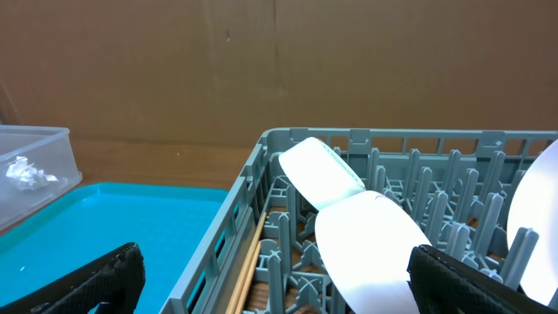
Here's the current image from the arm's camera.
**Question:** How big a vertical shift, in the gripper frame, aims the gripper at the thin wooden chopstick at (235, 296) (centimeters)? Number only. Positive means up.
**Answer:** -16.2

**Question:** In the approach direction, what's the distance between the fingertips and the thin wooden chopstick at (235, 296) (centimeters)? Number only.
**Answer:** 11.7

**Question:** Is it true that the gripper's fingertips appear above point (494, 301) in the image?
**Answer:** yes

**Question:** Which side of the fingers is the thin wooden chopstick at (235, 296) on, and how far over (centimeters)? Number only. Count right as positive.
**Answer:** -4.0

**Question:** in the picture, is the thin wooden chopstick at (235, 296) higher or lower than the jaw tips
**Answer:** lower

